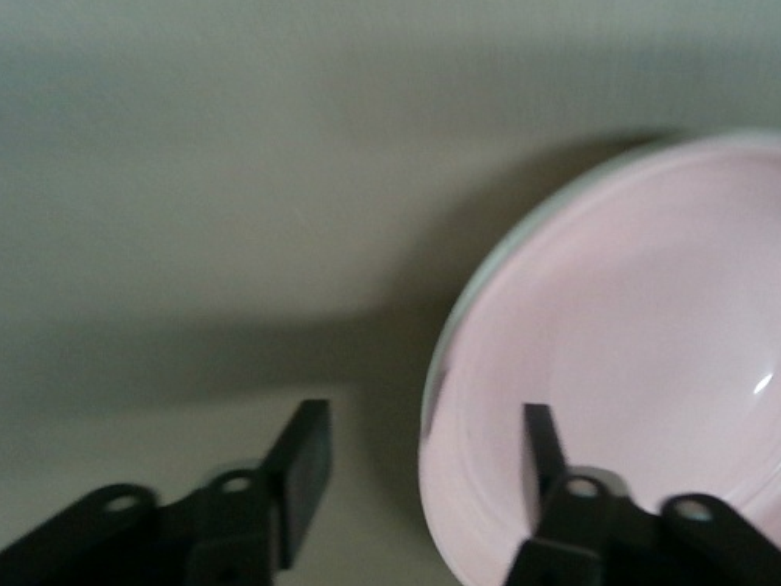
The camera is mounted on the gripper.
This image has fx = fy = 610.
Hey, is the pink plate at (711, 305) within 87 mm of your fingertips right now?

nope

